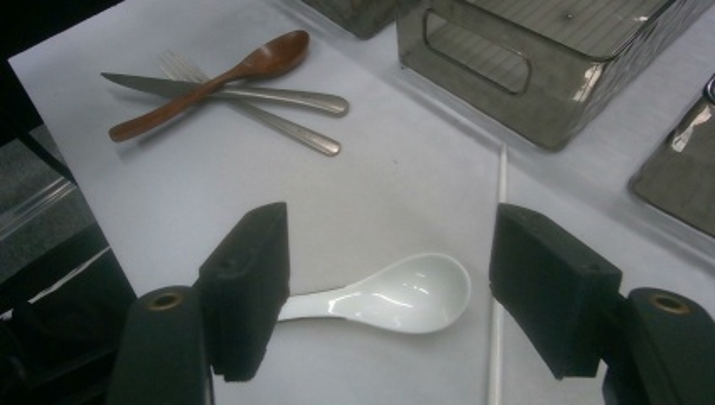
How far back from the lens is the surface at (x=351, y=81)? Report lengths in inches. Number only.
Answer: 12.1
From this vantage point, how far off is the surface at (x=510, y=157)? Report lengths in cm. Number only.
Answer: 24.8
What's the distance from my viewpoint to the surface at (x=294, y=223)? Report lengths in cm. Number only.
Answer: 24.6
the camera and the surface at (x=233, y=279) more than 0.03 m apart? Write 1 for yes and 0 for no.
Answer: 1
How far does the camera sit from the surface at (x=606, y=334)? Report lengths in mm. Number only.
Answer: 68
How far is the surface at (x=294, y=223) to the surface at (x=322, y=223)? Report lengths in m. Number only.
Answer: 0.020
